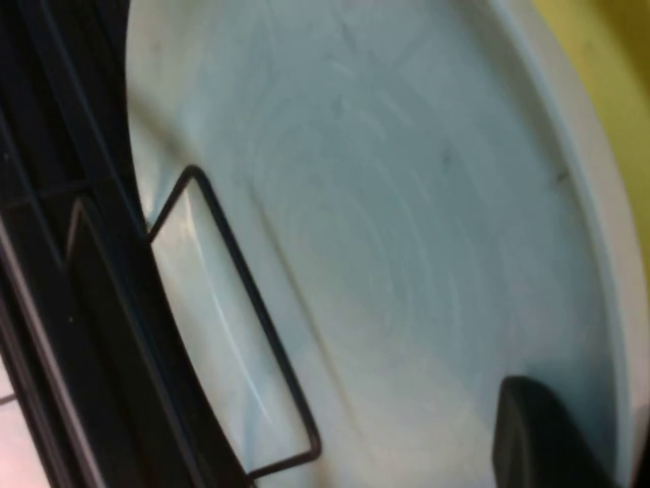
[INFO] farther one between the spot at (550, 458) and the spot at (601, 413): The spot at (601, 413).
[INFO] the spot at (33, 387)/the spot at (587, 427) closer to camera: The spot at (587, 427).
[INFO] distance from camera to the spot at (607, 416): 10.5 centimeters.
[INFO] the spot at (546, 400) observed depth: 10.2 centimeters.
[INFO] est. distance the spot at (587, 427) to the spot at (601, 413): 0.5 centimeters.
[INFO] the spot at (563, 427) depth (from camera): 9.3 centimeters.
